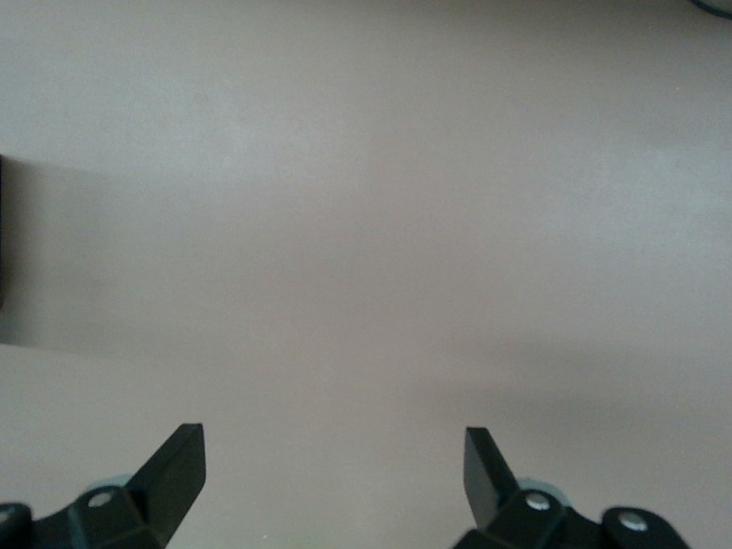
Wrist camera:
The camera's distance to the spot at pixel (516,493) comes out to 0.112 meters.
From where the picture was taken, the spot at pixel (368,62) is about 0.550 meters away.
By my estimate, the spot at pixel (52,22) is 0.558 meters from the camera.
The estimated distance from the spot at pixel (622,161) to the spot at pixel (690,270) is 0.168 meters.
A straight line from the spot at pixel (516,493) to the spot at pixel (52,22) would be 0.732 meters long.
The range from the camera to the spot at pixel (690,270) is 0.569 meters.
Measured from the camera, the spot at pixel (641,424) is 0.599 meters away.
